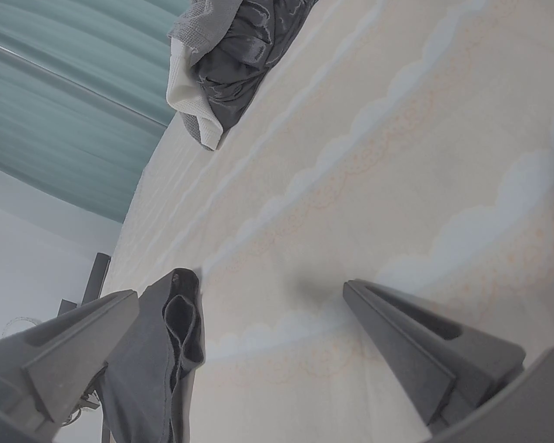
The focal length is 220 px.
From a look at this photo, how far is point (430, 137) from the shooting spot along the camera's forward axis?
0.278 ft

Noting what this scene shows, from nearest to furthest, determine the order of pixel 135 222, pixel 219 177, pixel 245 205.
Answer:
1. pixel 245 205
2. pixel 219 177
3. pixel 135 222

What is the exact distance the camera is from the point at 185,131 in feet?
1.840

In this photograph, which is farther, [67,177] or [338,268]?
[67,177]

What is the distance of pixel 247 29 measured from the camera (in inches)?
8.63

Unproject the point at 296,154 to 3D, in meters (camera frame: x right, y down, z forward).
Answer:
(0.015, -0.046, 0.153)

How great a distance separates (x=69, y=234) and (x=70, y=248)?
0.161 m

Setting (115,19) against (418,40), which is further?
(115,19)

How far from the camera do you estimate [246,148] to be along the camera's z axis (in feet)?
0.714

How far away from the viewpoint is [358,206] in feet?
0.349

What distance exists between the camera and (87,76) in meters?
1.032

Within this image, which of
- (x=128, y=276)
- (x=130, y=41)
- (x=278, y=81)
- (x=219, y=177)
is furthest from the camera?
(x=130, y=41)

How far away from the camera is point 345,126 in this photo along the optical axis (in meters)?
0.125

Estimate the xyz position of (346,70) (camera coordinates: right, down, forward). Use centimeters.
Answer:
(5.3, -10.2, 13.4)

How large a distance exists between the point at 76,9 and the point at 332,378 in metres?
1.926

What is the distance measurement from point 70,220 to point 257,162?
9.463ft

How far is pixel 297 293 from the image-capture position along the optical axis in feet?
0.389

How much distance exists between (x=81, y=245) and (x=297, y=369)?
2832 mm

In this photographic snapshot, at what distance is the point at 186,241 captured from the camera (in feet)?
0.869

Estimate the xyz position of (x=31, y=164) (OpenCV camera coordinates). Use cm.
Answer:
(-254.9, -47.4, 143.9)

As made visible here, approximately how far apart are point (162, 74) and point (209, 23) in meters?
1.453

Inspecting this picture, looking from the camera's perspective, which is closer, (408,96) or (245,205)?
(408,96)

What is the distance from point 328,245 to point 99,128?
6.907 feet
